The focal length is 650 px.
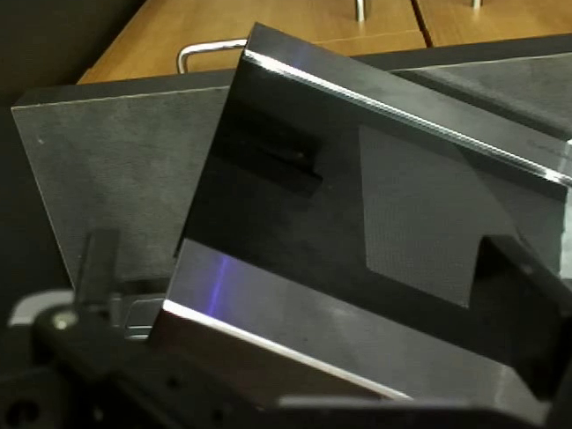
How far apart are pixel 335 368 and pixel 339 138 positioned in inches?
7.02

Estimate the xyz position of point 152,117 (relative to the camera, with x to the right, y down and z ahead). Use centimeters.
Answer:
(-11.4, -8.3, 54.0)

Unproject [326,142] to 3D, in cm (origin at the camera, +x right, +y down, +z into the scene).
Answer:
(2.2, -4.0, 36.7)

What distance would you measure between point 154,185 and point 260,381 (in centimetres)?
37.4

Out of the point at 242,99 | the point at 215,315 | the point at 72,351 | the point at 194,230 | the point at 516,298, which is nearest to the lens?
the point at 72,351

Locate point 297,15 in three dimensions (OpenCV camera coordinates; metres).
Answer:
(0.012, -0.237, 0.773)

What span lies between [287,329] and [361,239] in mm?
82

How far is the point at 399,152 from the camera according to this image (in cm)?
39.2

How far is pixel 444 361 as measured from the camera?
0.841ft

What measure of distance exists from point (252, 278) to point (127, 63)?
53.9 centimetres

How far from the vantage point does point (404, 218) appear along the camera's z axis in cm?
33.3

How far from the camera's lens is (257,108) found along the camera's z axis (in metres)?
0.37

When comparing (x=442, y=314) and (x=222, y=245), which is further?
(x=442, y=314)

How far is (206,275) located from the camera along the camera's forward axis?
0.24 metres

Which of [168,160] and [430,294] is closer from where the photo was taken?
[430,294]

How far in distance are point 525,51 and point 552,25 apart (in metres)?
0.16

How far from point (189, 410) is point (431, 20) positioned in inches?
25.86

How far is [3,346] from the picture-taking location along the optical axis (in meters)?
0.11

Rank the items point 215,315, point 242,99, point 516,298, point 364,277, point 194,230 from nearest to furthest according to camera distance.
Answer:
point 516,298, point 215,315, point 194,230, point 364,277, point 242,99

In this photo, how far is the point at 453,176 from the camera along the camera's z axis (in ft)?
1.29

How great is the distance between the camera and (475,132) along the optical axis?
44.2 cm

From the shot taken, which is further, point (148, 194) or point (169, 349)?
point (148, 194)

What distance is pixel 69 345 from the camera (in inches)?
4.06
